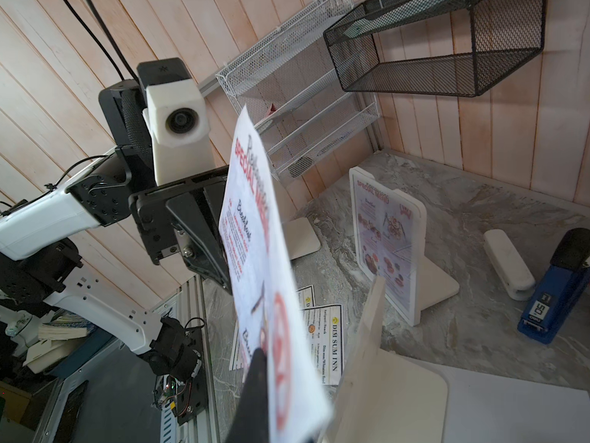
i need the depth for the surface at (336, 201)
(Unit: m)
It's about 0.79 metres away.
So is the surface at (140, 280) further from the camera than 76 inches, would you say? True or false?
False.
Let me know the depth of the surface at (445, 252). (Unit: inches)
About 21 inches from the camera.
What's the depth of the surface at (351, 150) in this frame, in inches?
35 inches, roughly.
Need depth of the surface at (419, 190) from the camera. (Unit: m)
The surface at (419, 190) sits about 0.66 metres away.
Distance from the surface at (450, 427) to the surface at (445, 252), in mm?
I get 267 millimetres.
